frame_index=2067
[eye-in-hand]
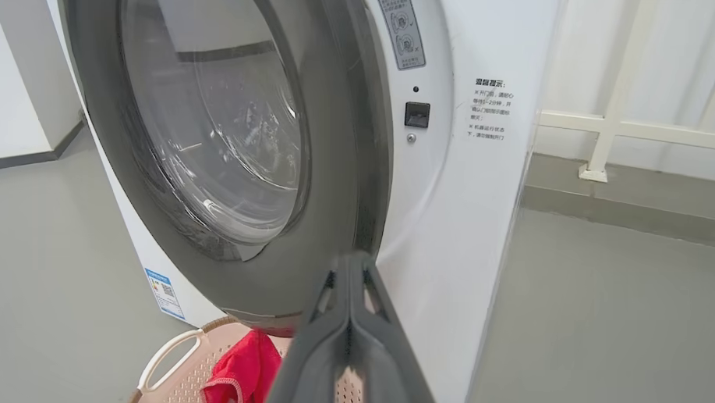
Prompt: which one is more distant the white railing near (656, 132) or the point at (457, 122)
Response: the white railing near (656, 132)

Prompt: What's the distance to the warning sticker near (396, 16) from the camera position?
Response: 33.2 cm

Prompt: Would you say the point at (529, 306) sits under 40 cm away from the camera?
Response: no

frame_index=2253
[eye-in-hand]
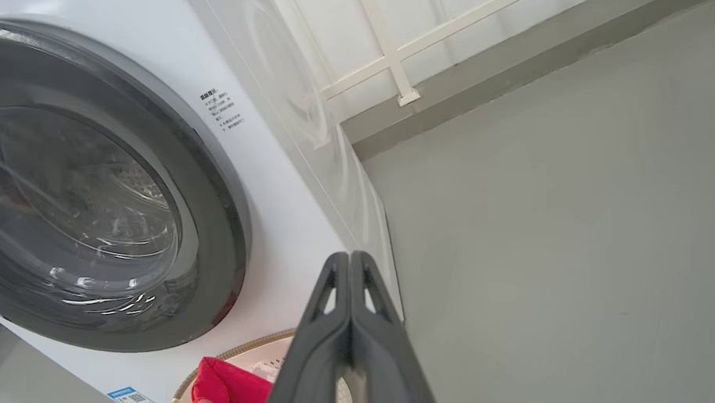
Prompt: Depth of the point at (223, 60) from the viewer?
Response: 40.5 cm

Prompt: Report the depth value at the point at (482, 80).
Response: 124.5 cm

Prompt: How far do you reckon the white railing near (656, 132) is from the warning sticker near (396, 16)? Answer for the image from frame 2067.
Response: 108.7 cm

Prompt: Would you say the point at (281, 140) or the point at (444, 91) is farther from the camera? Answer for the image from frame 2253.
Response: the point at (444, 91)

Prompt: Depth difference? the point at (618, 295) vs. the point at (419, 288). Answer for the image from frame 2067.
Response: 41.9 cm

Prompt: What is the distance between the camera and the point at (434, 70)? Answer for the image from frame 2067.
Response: 33.6 cm

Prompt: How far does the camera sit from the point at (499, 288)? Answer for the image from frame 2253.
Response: 67.3 cm

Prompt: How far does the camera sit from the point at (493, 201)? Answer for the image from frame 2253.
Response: 87.5 cm

